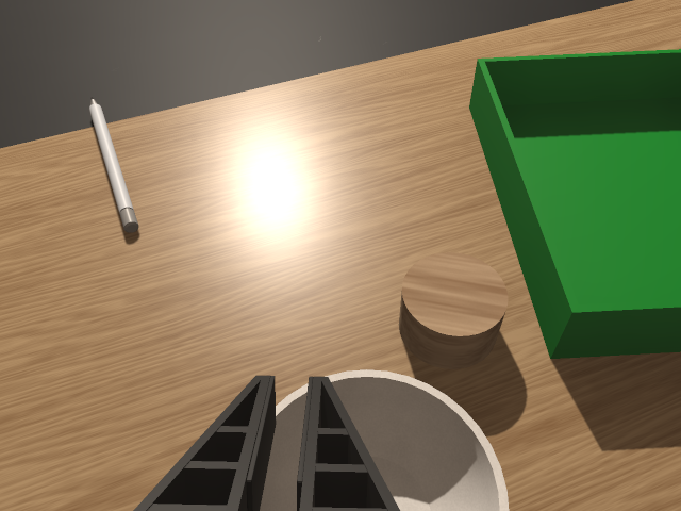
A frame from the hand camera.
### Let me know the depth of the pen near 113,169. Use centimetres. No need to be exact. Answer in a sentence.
The camera is separated from the pen near 113,169 by 34 centimetres.

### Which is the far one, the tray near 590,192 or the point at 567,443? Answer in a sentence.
Between the tray near 590,192 and the point at 567,443, the more distant from the lens is the tray near 590,192.

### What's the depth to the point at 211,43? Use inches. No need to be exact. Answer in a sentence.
The camera is separated from the point at 211,43 by 18 inches.

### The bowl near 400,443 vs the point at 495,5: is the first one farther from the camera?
No.

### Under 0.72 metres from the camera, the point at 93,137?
Yes.

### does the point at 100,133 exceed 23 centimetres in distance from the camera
Yes.

